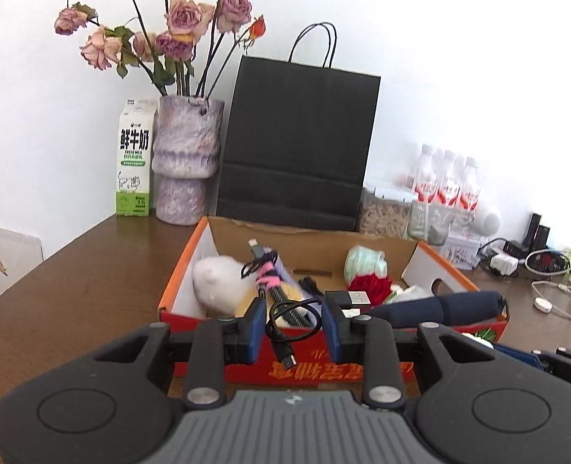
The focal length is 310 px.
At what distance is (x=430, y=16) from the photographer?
528 millimetres

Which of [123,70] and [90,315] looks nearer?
[90,315]

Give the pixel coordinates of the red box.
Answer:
(255,371)

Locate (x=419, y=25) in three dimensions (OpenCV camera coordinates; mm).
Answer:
(298, -465, 539)

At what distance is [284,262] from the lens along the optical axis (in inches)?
17.88

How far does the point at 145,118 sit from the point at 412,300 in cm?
54.7

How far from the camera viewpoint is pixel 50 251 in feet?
2.370

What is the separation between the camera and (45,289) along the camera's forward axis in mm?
299

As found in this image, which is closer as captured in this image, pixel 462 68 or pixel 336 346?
pixel 336 346

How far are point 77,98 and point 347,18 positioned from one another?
2.171 feet

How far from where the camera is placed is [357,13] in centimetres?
53.7

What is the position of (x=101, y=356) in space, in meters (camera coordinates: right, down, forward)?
(-0.052, 0.035, 0.071)

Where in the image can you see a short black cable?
[293, 322]

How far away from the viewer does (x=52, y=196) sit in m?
0.669

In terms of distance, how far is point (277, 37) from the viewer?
559 millimetres

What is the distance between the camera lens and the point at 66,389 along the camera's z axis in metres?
0.051

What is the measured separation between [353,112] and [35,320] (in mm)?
557

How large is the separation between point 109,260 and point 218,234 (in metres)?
0.171

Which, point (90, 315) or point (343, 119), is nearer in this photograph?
point (90, 315)
